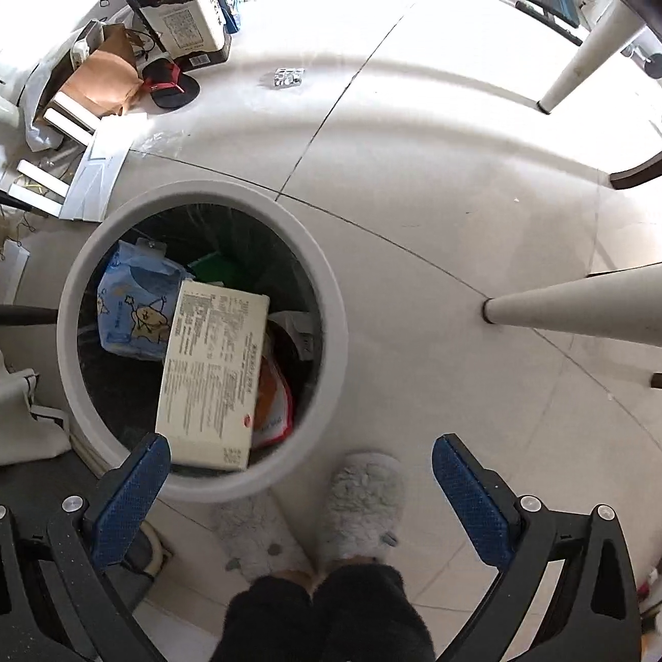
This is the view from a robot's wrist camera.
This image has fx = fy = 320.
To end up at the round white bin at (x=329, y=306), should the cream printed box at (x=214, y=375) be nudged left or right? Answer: right
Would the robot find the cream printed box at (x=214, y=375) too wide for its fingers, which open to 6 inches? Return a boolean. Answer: false
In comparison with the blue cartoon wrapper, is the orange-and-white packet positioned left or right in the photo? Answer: right
